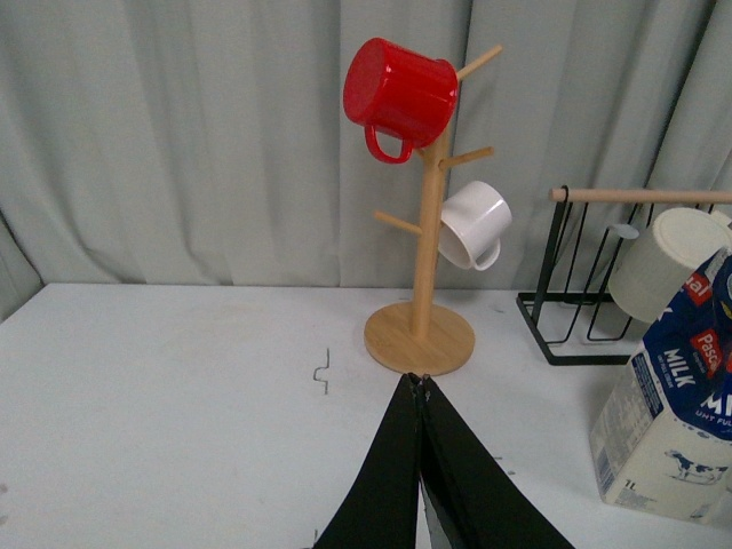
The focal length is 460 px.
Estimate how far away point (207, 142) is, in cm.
48.3
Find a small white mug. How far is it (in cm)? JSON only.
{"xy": [476, 214], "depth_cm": 44.8}
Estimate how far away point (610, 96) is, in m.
0.471
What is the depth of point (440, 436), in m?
0.078
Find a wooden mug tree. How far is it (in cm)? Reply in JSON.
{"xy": [415, 336], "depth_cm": 51.0}
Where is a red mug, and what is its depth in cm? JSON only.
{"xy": [400, 92], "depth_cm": 33.6}
